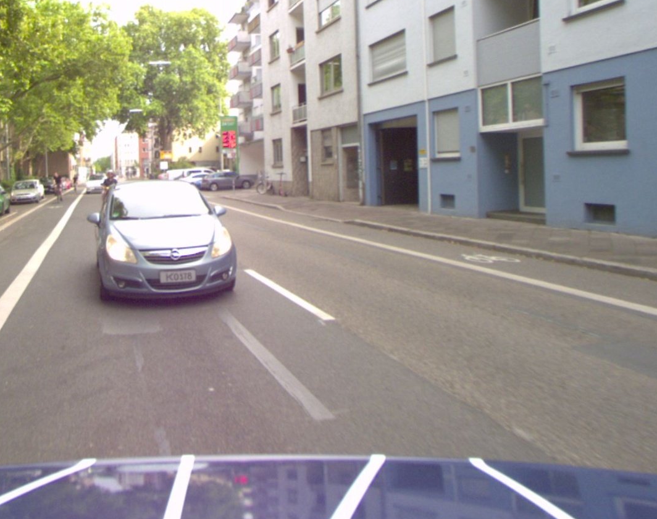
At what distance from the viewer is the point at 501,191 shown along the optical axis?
15986mm

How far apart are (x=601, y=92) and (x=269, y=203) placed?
1551 centimetres

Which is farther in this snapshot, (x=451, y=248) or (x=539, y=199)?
(x=539, y=199)

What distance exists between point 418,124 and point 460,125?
2011 mm

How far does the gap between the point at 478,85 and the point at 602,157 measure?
409 cm

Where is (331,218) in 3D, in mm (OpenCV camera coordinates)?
(-36, -1394, 19481)

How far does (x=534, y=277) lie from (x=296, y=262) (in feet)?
12.0

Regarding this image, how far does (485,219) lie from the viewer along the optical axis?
15.9m

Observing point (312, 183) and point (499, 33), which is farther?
point (312, 183)

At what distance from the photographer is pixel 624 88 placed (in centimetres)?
1180

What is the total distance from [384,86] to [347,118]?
2.96 meters

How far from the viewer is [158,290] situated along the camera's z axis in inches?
237

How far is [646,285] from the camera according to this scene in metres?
9.04

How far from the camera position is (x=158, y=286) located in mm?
6464

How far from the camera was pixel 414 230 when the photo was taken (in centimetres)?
1510

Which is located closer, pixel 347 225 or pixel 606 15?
pixel 606 15

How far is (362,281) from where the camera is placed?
347 inches

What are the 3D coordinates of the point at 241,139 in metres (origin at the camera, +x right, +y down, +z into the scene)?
(-9.08, -12.25, 56.70)

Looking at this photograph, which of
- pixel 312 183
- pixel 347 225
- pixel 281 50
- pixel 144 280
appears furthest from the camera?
pixel 281 50

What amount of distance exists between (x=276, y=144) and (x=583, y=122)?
2008 cm

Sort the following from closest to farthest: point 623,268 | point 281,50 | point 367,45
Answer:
1. point 623,268
2. point 367,45
3. point 281,50

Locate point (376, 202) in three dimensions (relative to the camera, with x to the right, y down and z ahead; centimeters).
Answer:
(154, -208, 2134)

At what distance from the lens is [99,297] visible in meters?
6.33
